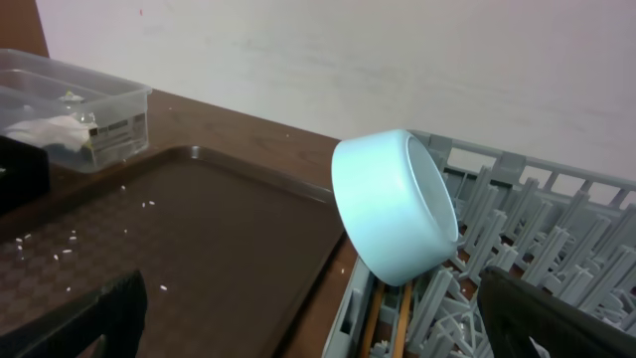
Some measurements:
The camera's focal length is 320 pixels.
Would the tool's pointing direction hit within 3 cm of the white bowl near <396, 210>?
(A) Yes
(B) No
(B) No

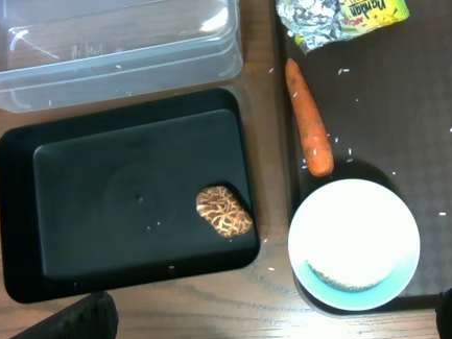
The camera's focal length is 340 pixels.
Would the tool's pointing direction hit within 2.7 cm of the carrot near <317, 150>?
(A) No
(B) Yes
(A) No

